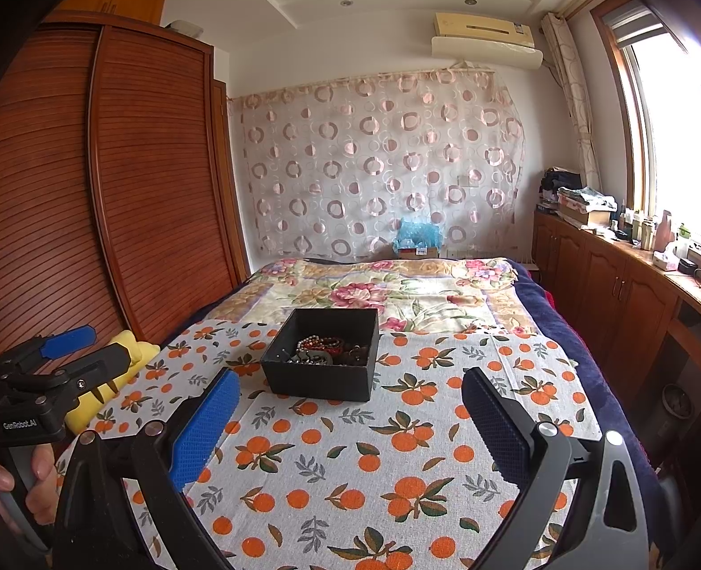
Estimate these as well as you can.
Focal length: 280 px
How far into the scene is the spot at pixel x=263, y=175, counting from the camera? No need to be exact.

212 centimetres.

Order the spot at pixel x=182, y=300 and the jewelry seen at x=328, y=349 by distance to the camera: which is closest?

The jewelry seen at x=328, y=349.

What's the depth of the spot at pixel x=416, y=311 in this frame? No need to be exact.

103 centimetres.

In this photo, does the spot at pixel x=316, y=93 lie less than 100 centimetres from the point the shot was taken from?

No.

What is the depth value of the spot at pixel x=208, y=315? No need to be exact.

100 centimetres.

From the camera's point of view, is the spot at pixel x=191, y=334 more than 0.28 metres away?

Yes.

